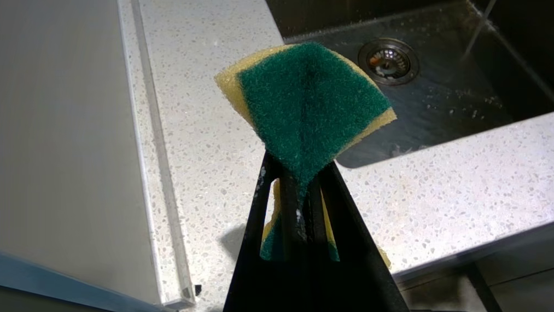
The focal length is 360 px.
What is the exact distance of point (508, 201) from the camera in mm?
304

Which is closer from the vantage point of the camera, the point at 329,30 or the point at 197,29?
the point at 197,29

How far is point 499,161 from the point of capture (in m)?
0.32

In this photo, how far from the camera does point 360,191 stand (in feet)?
1.01

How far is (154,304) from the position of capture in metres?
0.23

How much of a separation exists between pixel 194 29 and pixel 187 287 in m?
0.29

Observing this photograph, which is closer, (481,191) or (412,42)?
(481,191)

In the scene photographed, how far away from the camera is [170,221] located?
0.27m

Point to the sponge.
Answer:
(305, 106)

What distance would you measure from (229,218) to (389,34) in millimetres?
571

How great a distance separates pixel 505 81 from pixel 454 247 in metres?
0.48

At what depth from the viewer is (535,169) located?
32.0 cm

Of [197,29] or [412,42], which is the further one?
[412,42]

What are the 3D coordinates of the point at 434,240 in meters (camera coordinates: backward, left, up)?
(-0.288, -0.128, -0.068)

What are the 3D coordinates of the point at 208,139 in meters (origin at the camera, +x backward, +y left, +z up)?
(-0.333, 0.065, 0.016)

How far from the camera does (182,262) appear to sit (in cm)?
26.8

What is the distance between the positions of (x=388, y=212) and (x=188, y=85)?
23.1cm

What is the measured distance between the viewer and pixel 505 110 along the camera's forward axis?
0.62 m
